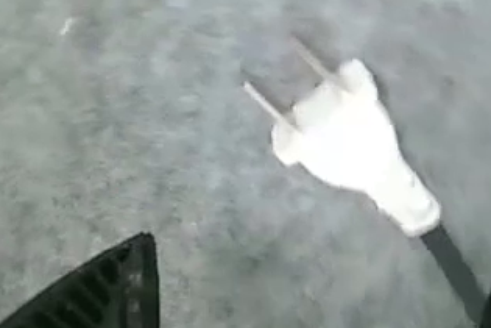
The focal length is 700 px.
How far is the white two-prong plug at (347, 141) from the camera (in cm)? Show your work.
True size ≈ 2.1 cm
Endpoints: (304, 165), (389, 120)
Apparent size = √((389 - 304)² + (165 - 120)²) = 96 px
Depth = focal length · true size / apparent size = 700 · 2.1 / 96 = 15.3 cm
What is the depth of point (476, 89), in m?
0.146
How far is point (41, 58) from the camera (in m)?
0.146
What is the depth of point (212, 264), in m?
0.167
